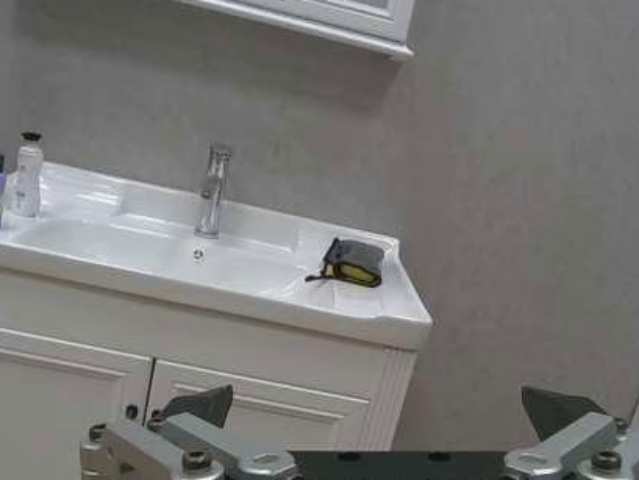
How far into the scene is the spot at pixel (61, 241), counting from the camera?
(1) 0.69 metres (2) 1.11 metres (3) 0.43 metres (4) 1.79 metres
(2)
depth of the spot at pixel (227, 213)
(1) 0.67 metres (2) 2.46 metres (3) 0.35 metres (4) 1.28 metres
(4)
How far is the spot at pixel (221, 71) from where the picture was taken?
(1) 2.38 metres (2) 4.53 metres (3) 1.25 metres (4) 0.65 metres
(3)
